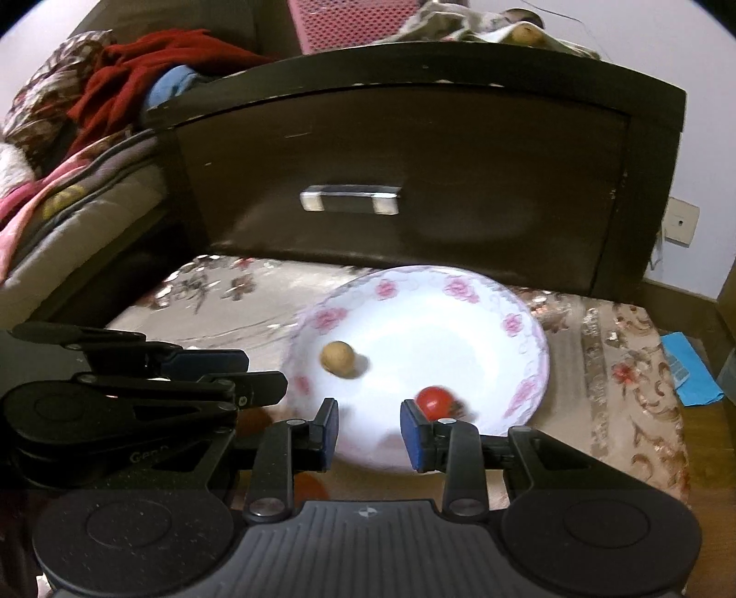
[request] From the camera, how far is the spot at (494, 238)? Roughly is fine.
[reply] Around 27 centimeters.
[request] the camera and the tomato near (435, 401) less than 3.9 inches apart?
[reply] no
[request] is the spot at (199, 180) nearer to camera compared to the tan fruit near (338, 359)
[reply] no
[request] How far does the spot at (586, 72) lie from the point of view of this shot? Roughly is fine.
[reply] The camera is 15 centimeters from the spot at (586, 72).
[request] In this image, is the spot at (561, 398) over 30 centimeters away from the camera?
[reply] no
